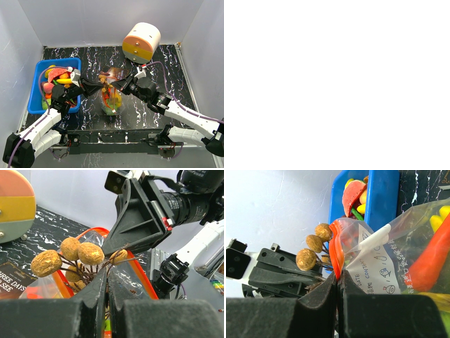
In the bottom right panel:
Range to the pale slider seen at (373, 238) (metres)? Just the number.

0.180

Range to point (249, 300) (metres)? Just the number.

0.034

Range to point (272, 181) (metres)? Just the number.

0.646

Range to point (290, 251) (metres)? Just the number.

0.713

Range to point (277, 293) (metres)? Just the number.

0.247

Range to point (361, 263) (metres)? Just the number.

0.164

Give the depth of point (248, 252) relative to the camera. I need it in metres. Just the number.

0.262

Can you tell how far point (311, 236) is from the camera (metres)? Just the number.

0.174

